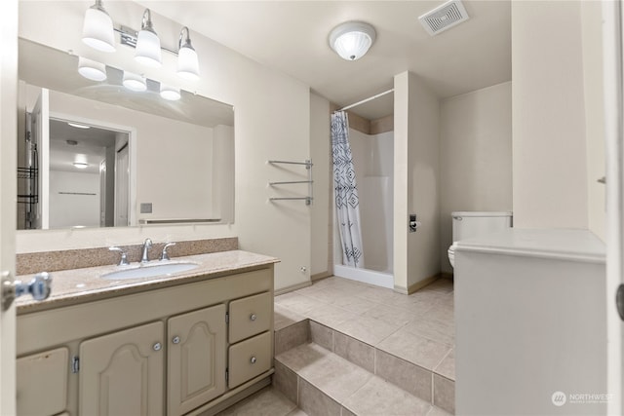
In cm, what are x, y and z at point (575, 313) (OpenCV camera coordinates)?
(56, 22, 52)

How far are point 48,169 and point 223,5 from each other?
1381 mm

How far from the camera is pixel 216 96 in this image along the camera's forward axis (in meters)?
1.89

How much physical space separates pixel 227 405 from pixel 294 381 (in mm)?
387

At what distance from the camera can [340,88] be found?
104 inches

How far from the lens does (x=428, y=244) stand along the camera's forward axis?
2762 mm

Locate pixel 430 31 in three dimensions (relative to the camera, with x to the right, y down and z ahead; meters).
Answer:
(0.85, -1.27, 1.79)

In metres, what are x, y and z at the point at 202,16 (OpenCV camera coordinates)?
(-0.73, -1.28, 1.66)

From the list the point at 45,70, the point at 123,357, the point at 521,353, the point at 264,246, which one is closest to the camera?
the point at 521,353

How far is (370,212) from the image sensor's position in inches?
133

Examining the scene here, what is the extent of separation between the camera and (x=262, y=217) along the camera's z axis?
2.20 m

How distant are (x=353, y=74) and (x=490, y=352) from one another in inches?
95.3

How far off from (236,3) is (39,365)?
6.62ft

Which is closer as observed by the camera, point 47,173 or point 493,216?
point 47,173

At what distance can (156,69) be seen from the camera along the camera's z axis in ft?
5.33

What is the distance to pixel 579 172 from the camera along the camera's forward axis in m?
1.02

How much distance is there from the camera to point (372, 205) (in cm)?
336

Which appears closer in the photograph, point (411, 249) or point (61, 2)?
point (61, 2)

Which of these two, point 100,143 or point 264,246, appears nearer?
point 100,143

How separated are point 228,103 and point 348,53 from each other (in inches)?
39.0

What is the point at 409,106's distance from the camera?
7.86 feet

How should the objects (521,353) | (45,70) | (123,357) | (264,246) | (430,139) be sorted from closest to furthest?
(521,353), (123,357), (45,70), (264,246), (430,139)

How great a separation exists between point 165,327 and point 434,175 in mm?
2865
